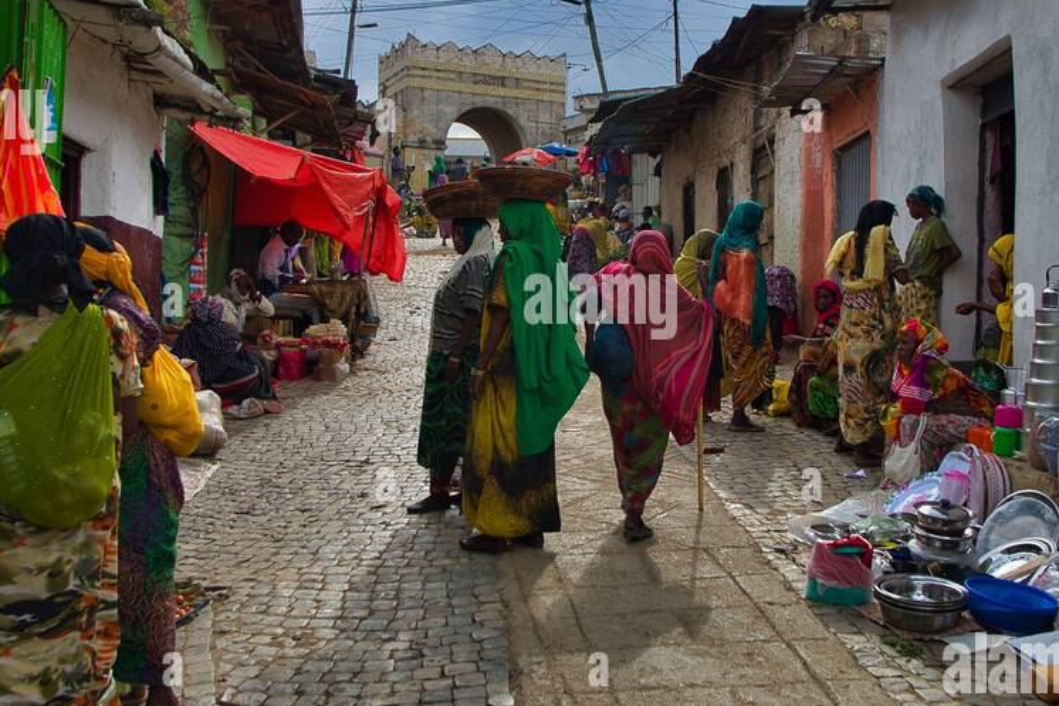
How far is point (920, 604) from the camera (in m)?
4.492
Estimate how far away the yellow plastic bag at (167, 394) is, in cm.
336.5
